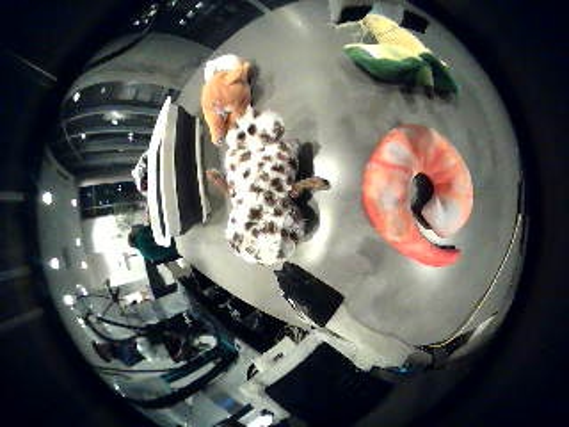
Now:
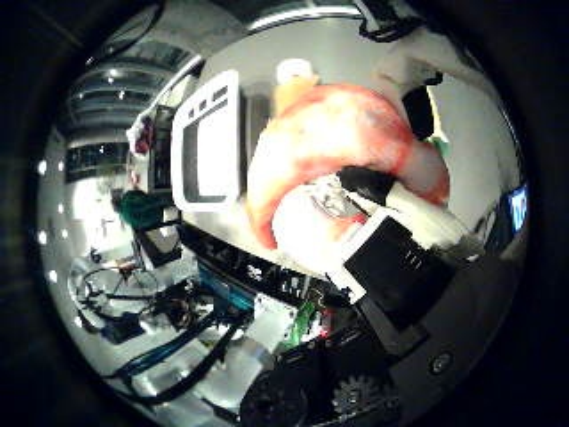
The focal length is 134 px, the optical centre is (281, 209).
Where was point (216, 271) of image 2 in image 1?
[199, 307]
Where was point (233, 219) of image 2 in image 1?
[206, 252]
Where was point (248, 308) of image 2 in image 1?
[233, 351]
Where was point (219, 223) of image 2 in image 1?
[198, 256]
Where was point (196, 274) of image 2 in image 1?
[190, 309]
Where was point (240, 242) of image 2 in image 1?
[216, 278]
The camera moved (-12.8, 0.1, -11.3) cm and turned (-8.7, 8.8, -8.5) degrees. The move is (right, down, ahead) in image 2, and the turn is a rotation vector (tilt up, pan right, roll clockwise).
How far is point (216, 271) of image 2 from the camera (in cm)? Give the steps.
In image 1: (199, 307)
Lens distortion: too large to triangulate
Estimated depth ≈ 46.7 cm
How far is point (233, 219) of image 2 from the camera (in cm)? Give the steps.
In image 1: (206, 252)
Lens distortion: too large to triangulate
Estimated depth ≈ 45.0 cm
